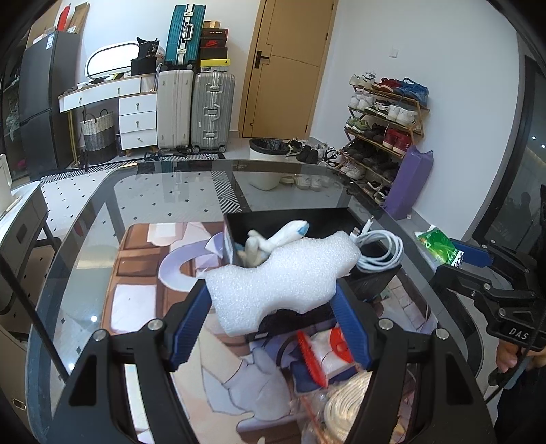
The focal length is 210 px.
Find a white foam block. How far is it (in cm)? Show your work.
Pixel: (298, 276)
Edges: (276, 248), (298, 312)
Apparent size = √((298 − 276)² + (312 − 248)²) = 68 px
Actual size ≈ 3.8 cm
Distance from the camera = focal length × actual size ÷ apparent size = 210 × 3.8 ÷ 68 = 11.7 cm
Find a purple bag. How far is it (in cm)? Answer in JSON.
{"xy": [416, 167], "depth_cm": 111.1}
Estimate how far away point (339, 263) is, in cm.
11.6
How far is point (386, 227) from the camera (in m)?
0.429
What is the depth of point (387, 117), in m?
1.202
